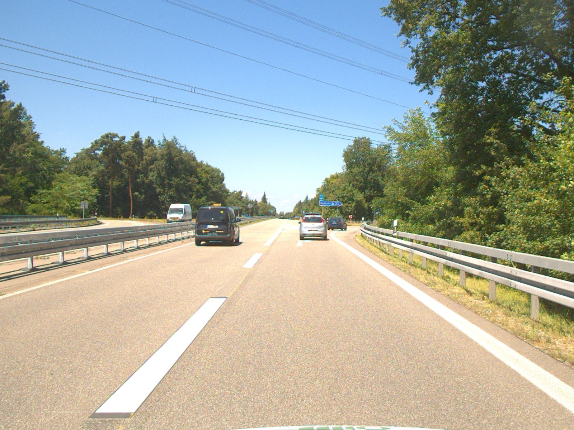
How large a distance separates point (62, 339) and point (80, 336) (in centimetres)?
24

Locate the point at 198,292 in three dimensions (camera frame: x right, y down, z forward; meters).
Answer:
(-1.73, 1.45, 11.48)

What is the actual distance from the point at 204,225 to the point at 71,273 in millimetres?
11005

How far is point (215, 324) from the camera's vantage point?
26.9 feet

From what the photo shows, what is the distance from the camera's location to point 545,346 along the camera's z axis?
6.77 metres

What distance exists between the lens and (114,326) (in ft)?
26.1

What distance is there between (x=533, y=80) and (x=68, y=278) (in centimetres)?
1809

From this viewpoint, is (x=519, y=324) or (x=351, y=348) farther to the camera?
(x=519, y=324)

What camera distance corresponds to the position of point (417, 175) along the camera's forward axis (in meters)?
33.2

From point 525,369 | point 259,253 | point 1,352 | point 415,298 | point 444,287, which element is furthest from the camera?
point 259,253

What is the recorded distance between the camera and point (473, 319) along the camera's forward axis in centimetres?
848

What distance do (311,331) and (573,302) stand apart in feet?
11.1

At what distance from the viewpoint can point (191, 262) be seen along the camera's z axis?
18448 millimetres

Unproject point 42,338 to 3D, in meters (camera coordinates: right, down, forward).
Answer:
(-2.98, 1.43, 7.23)

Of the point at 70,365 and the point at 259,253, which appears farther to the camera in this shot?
the point at 259,253

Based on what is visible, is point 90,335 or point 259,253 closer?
point 90,335

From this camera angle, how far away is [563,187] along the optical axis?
31.4ft

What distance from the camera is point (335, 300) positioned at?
34.1 ft

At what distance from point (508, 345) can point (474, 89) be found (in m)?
18.1

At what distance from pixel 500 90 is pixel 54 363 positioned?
2106cm

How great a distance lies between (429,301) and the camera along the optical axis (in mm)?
10230

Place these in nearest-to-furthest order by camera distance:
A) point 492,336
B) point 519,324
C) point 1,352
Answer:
point 1,352, point 492,336, point 519,324

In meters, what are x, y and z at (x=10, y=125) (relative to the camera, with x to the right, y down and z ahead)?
(-31.06, -9.58, 66.65)
